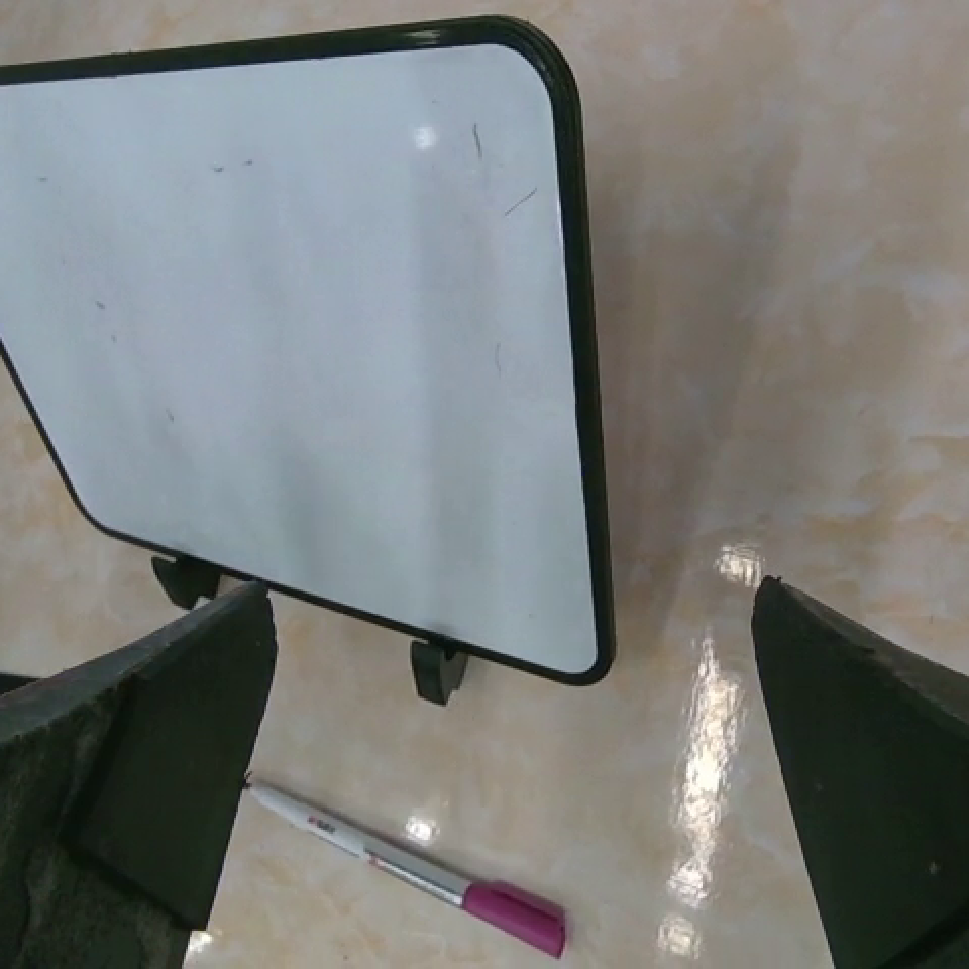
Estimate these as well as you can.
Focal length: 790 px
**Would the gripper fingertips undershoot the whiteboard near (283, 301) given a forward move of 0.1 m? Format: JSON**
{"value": true}

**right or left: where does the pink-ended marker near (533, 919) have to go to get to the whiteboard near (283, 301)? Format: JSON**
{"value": "left"}

